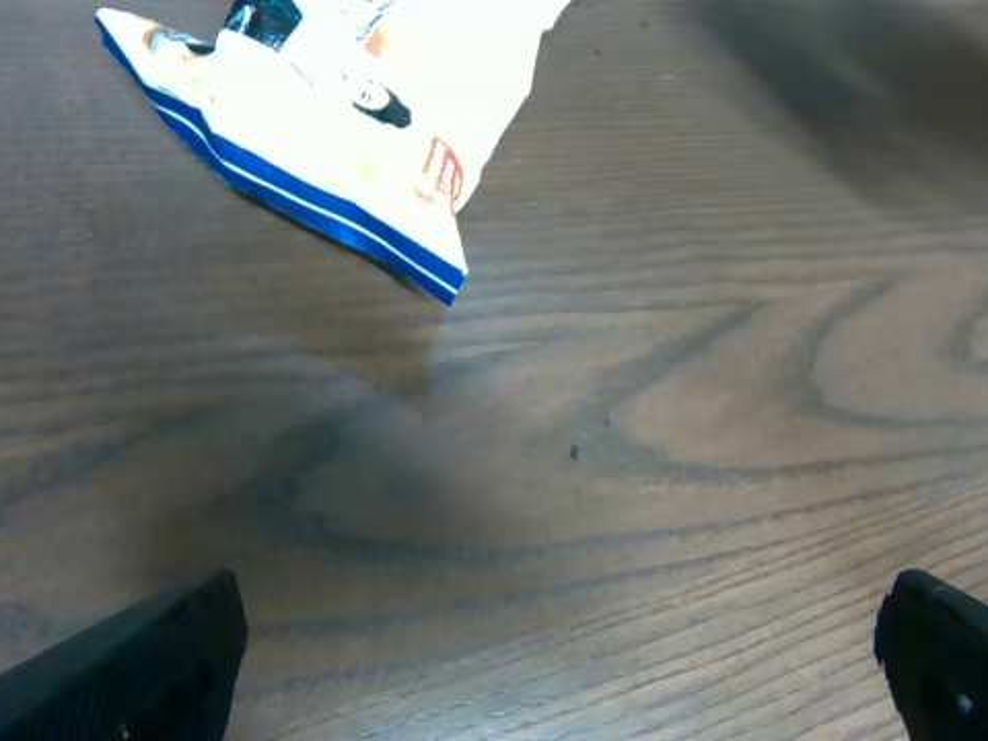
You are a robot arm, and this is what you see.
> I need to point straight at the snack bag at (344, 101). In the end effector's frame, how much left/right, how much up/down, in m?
0.060 meters to the left, 0.058 meters up.
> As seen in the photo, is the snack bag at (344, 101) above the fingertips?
Yes.
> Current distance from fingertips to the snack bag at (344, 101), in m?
0.155 meters.
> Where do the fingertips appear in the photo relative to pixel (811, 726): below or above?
Above.
